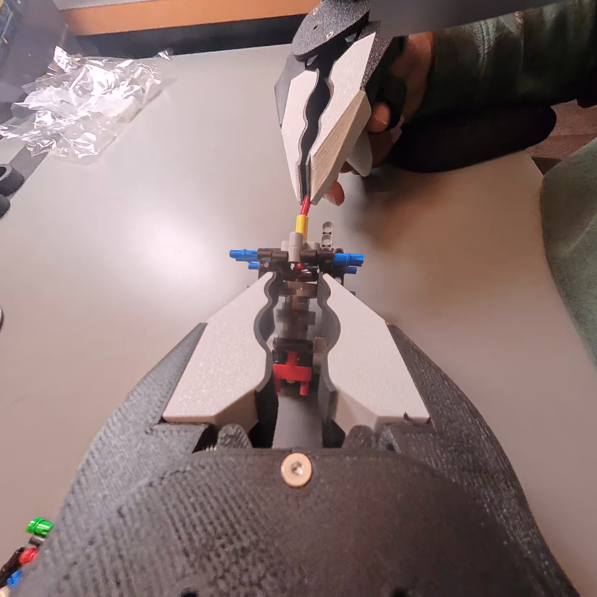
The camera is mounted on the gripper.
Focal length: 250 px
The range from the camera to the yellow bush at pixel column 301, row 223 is 0.150 metres.
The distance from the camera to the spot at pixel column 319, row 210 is 0.242 metres.
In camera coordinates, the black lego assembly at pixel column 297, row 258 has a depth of 0.133 metres.
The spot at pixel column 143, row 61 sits 0.456 metres from the camera.
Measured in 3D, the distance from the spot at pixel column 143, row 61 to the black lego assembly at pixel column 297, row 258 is 0.593 metres.
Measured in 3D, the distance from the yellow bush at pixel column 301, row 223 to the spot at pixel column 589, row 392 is 0.199 metres.
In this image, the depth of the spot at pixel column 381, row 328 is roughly 0.092 metres.
